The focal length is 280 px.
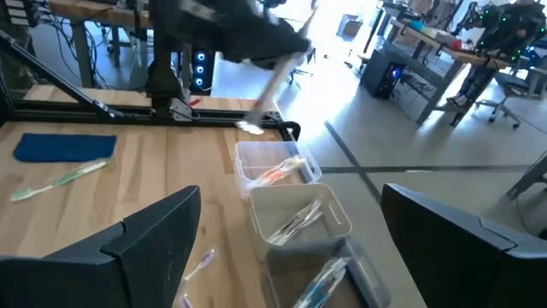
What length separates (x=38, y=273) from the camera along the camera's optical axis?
0.038 meters

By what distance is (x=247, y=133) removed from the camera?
0.870 m

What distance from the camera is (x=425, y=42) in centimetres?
322.6

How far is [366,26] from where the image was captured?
491.5 centimetres

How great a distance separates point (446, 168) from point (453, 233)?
9.902 feet

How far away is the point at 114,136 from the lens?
720 millimetres

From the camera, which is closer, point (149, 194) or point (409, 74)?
point (149, 194)

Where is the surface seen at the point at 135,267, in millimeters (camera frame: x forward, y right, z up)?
(62, -31, -26)

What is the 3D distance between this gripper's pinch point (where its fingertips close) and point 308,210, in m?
0.541

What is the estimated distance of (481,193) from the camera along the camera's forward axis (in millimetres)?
2425

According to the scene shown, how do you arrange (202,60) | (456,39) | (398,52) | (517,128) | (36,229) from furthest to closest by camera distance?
(517,128)
(398,52)
(456,39)
(202,60)
(36,229)

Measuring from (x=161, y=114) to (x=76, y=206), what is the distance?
33.8 centimetres

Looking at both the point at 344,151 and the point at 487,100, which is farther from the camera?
the point at 487,100

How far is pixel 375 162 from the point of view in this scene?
8.026 feet

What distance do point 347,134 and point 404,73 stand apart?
152.0 cm

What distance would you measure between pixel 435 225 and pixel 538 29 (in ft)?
13.488

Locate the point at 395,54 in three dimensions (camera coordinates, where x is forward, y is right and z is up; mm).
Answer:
(3445, 1543, 1208)

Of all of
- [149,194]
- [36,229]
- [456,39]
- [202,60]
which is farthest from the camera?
[456,39]

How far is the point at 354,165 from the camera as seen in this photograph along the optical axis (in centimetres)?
234.1

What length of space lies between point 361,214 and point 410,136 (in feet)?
4.922

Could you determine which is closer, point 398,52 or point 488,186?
point 488,186

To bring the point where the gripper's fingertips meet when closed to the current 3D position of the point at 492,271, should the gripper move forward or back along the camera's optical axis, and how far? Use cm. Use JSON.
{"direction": "back", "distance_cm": 4.8}

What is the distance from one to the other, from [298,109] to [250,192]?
2398 mm

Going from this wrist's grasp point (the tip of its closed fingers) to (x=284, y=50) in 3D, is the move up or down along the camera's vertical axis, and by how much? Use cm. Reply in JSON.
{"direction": "up", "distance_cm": 11.6}

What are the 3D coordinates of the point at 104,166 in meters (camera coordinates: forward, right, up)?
(0.640, -0.388, -0.035)

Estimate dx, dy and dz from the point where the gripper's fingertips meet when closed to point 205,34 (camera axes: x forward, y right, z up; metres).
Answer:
(0.158, -0.074, 0.131)

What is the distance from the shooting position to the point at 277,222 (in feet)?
2.025
